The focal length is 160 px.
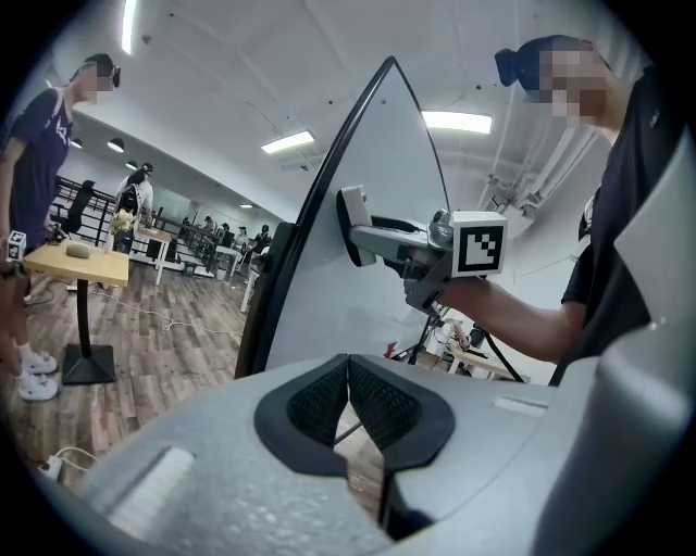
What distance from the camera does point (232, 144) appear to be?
251.5cm

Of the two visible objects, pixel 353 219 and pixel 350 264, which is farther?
pixel 350 264

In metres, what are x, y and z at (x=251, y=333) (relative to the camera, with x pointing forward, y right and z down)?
(0.201, -0.134, 0.080)

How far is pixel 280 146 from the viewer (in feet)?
7.603

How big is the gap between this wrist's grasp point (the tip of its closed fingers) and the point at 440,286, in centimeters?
14.6

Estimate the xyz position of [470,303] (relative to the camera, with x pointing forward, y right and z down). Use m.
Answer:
(0.198, 0.171, 0.038)

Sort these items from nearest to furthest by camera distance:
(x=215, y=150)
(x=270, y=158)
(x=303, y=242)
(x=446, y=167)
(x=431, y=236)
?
(x=431, y=236) → (x=303, y=242) → (x=446, y=167) → (x=215, y=150) → (x=270, y=158)

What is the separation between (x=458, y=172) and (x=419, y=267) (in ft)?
10.274

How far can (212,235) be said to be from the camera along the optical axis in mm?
3654

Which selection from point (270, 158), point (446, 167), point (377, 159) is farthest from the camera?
point (270, 158)

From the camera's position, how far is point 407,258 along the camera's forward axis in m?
0.193

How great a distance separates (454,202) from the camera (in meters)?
3.000

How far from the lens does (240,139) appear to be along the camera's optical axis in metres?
2.451

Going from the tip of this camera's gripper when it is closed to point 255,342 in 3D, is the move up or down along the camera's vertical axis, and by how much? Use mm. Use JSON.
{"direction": "down", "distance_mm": 40}

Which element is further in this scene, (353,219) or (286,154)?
(286,154)

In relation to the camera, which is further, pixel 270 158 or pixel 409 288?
pixel 270 158

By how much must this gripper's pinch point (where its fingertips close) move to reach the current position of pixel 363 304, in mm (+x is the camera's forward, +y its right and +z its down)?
(299, 31, 18)

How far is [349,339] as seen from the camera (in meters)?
0.401

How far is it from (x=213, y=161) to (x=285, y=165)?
172.8cm

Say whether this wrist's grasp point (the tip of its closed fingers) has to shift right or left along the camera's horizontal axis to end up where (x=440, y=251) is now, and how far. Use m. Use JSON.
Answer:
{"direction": "right", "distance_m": 0.096}

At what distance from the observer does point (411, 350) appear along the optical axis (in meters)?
1.076

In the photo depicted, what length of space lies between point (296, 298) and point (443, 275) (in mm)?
208

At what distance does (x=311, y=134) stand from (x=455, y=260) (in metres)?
2.847

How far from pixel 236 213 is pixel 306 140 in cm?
322.2

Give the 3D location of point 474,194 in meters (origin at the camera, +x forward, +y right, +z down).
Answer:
(2.447, 2.371, -1.534)

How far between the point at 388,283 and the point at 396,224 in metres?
0.267

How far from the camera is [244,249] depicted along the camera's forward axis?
12.492 ft
